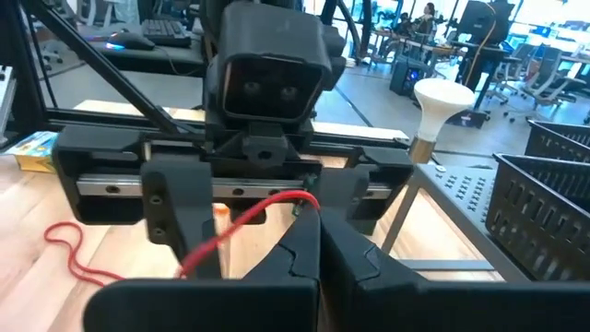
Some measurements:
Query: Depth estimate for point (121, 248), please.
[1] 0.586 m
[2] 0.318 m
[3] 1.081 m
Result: 2
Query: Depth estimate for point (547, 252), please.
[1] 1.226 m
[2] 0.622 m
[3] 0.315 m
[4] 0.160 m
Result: 4
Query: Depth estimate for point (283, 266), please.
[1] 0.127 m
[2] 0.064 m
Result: 2
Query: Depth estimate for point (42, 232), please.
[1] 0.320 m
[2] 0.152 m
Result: 1
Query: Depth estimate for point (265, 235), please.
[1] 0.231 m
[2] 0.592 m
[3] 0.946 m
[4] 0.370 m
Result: 4
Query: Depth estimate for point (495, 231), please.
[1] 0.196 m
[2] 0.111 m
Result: 1
